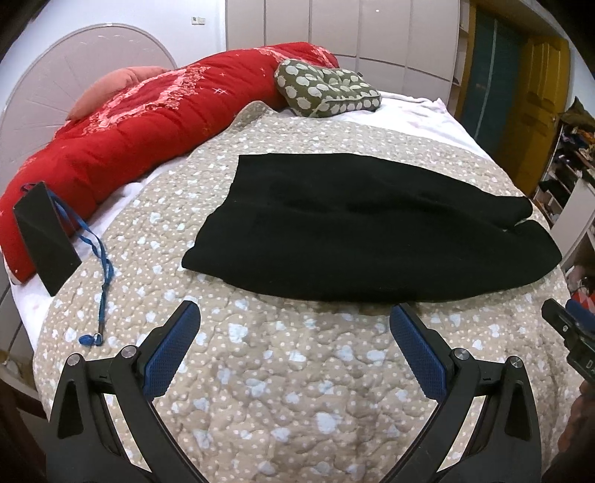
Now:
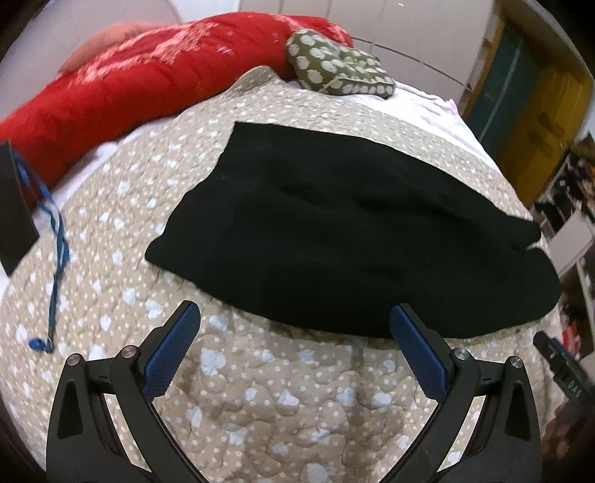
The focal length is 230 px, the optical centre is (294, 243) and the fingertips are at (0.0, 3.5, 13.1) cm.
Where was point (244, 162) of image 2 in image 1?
[251, 188]
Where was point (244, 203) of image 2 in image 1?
[252, 218]
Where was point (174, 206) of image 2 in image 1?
[200, 226]
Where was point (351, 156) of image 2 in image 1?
[340, 171]
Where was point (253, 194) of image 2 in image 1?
[262, 211]
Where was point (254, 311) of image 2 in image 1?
[267, 292]
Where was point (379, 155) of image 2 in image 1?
[365, 165]
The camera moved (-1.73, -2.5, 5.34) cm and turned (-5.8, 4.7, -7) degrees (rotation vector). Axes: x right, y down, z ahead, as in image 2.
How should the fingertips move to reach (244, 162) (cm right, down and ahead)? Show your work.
Match in image 1: (251, 188)
Lens distortion: small
Without the rotation = (251, 188) rotated by (5.8, -4.7, 7) degrees = (238, 155)
Shift in y = 155 − 162 = -7 px, too small to triangulate
Depth by eye ≈ 23.5 cm
Right of the camera ≈ -5.4 cm
Down from the camera ≈ -8.7 cm
Offset = (right, down, depth) − fingertips = (-5.4, -8.7, 23.5) − (0.0, 3.5, 13.1) = (-5.4, -12.2, 10.4) cm
Between the fingers? no
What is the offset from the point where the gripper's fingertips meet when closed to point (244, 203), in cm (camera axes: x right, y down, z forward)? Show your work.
Match in image 1: (252, 218)
Lens distortion: small
Without the rotation = (252, 218) rotated by (5.8, -4.7, 7) degrees = (236, 187)
Shift in y = 187 − 203 = -16 px
Pixels from centre = 187 − 243 = -56 px
Depth = (focal length × move down − pixels from centre × move ahead) ÷ shift = (230 × (-2.5) − (-56) × 5.34) ÷ (-16) = (-575 − (-299.04)) ÷ (-16) = -275.96 ÷ (-16) = 17.2 cm
Right of the camera ≈ -3.9 cm
Down from the camera ≈ -3.0 cm
Offset = (right, down, depth) − fingertips = (-3.9, -3.0, 17.2) − (0.0, 3.5, 13.1) = (-3.9, -6.5, 4.1) cm
Between the fingers? no
